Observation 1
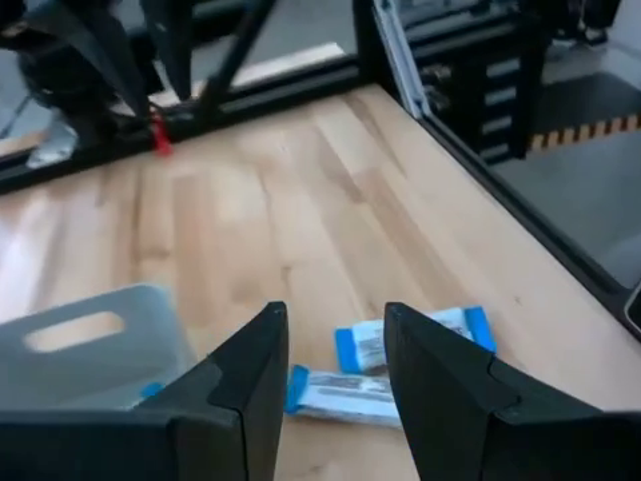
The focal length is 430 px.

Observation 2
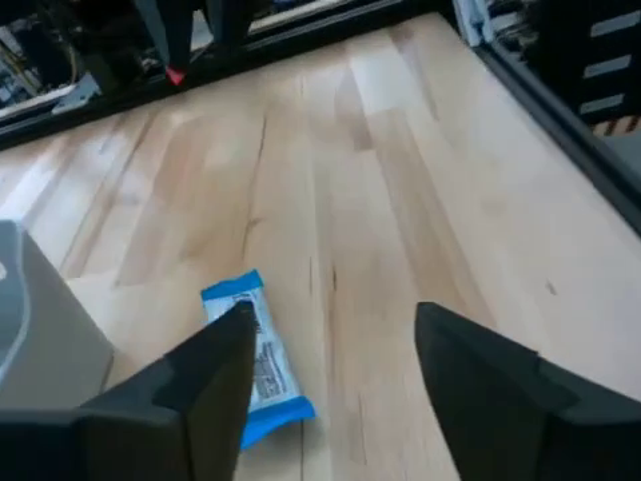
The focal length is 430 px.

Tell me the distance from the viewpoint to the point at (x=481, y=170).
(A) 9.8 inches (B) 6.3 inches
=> A
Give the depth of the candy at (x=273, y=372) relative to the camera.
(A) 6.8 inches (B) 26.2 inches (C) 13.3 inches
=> A
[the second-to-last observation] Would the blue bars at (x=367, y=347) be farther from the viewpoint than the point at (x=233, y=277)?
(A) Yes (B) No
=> B
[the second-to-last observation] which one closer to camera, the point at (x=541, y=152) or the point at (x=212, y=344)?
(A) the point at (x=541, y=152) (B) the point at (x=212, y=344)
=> B
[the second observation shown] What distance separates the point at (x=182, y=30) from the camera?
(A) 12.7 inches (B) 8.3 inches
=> B
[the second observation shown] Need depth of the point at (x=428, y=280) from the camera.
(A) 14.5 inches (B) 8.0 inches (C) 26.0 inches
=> B
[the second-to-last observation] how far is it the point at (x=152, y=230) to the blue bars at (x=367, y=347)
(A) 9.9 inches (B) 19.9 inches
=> A
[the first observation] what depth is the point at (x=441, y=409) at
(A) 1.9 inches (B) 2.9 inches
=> B
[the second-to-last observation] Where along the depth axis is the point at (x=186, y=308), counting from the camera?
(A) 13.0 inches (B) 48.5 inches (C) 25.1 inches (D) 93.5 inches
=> A
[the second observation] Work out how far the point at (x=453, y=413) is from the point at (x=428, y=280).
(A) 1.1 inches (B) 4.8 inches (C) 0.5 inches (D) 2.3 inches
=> B
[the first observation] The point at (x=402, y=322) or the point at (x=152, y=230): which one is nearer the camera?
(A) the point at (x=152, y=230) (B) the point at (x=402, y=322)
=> B
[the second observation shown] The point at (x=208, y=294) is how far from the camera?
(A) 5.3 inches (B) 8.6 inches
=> B
